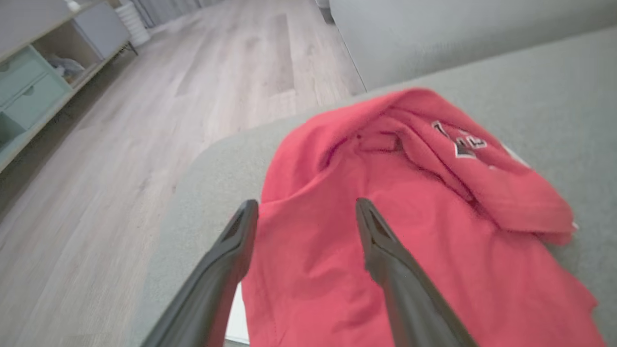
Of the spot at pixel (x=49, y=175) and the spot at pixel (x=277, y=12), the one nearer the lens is the spot at pixel (x=49, y=175).
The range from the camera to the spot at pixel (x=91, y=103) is 178.4 cm.
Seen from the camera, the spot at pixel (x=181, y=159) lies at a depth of 101.5 cm.
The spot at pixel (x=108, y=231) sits 84.7 cm from the camera.
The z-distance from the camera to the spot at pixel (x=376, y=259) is 8.0 cm.
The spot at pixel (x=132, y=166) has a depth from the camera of 107.5 cm.
